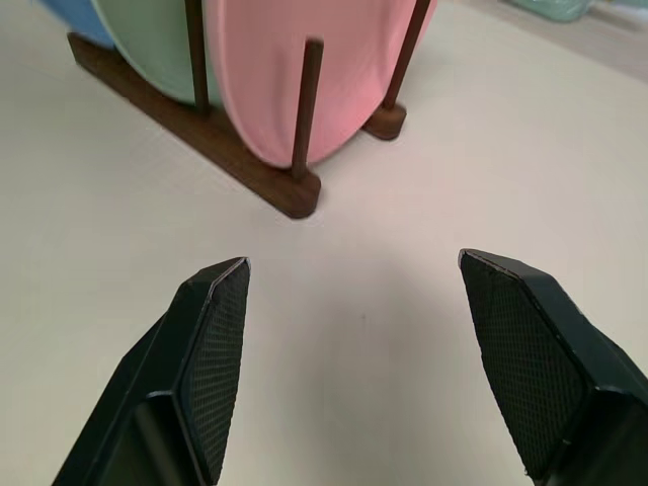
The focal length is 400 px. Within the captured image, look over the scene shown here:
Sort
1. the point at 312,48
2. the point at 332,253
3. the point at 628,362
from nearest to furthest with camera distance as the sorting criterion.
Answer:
the point at 628,362
the point at 312,48
the point at 332,253

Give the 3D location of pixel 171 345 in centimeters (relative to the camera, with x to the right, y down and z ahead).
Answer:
(-2.4, 1.7, 6.4)

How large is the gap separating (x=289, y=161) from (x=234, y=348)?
0.154 metres

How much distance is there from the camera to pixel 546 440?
66 mm

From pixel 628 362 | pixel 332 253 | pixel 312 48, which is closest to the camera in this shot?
pixel 628 362

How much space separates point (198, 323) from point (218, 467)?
28mm

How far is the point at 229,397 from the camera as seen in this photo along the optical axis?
8.0cm

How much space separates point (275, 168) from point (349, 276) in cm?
7.6

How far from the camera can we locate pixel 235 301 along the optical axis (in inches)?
3.46

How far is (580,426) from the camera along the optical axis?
5.9 centimetres

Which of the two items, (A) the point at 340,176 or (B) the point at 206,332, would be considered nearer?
(B) the point at 206,332

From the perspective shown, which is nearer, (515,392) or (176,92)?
(515,392)

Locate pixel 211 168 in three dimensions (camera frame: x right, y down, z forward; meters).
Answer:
(-0.068, -0.047, 0.253)

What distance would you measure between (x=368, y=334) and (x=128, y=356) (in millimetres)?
138

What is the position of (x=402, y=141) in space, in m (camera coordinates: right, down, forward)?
(0.062, -0.074, 0.294)

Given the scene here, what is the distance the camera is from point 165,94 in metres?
0.259

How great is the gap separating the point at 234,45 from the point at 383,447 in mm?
161

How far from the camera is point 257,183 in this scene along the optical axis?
235 mm

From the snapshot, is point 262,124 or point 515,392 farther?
point 262,124

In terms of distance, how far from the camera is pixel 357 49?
0.805 feet

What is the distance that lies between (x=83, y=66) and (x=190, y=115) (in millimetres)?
96

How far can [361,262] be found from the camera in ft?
0.724

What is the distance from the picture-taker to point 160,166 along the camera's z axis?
0.247 meters
